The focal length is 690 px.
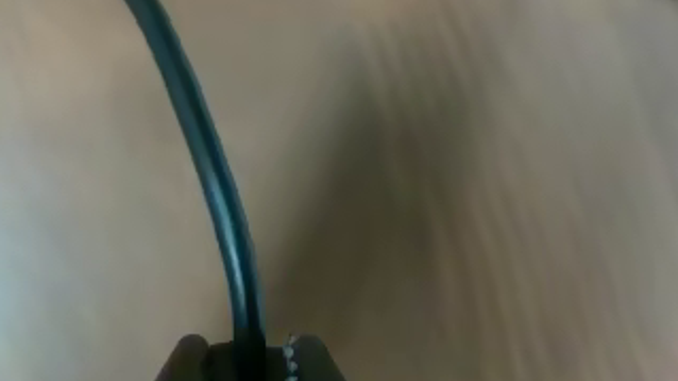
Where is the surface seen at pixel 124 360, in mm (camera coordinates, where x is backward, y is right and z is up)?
(-245, -77, -61)

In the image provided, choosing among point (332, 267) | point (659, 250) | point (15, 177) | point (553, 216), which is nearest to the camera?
point (15, 177)

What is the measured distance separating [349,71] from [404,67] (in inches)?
1.06

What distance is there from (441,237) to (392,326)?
0.043m

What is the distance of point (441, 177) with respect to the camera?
0.305 m

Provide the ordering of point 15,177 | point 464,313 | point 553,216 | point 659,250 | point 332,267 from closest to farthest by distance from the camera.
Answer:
point 15,177 < point 332,267 < point 464,313 < point 553,216 < point 659,250

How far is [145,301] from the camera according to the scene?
0.249m

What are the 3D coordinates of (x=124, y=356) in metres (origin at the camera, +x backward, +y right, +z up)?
(-0.245, -0.077, -0.059)

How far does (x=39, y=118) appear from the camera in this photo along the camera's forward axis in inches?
9.36

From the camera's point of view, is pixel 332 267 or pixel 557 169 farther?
pixel 557 169

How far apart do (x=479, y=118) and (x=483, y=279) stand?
0.232ft

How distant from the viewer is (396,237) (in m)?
0.294

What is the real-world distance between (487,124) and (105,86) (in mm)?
168

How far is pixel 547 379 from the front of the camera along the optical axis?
0.318m

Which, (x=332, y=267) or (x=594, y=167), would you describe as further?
(x=594, y=167)

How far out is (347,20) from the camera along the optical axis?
29.3 cm

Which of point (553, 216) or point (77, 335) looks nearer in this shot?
point (77, 335)

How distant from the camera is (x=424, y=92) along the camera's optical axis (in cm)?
30.5

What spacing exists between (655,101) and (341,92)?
0.563ft

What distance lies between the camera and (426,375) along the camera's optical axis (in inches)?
11.56

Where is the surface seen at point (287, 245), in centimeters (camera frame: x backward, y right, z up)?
(-27.4, -2.1, -2.1)

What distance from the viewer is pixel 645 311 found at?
344 millimetres

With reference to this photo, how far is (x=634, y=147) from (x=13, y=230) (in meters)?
0.285
